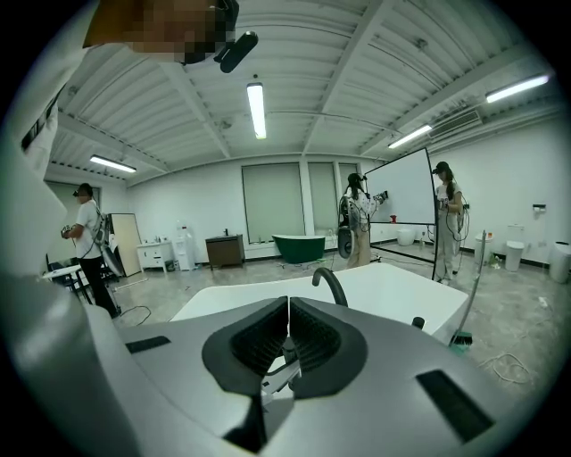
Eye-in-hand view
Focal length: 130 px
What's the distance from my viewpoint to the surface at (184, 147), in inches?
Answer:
Roughly 124.8 inches.
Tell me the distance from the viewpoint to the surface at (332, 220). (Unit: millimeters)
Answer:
Roughly 4397 millimeters.
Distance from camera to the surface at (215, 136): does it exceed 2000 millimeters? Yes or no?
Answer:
Yes.
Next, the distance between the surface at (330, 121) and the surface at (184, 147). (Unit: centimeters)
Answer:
Roughly 424.4 centimeters.
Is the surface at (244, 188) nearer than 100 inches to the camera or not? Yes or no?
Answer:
No.
